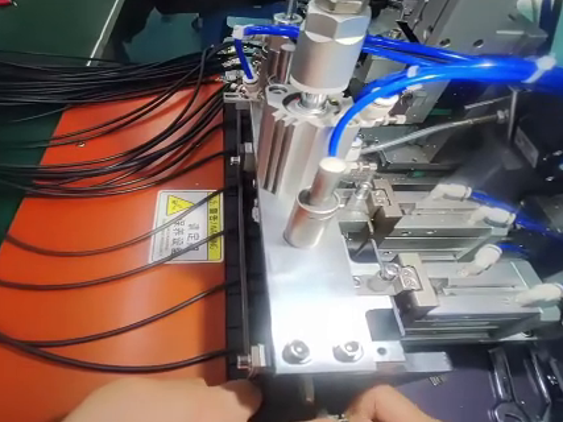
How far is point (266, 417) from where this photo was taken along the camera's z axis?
0.22 meters

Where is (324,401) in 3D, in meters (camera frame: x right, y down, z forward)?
(0.021, 0.129, 0.231)

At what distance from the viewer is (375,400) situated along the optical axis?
235mm

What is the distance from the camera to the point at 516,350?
407mm

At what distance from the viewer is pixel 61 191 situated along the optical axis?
0.990 ft

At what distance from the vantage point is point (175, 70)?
0.43 metres

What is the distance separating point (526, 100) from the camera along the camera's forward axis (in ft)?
0.84

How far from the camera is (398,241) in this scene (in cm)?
31.6

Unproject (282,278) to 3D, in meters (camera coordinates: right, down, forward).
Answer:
(0.000, 0.041, 0.201)

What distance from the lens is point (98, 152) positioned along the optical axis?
343mm

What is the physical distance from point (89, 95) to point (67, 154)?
106mm

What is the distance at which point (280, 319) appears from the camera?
0.612ft

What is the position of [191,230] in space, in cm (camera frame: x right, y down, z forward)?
(-6.6, 1.8, 30.3)
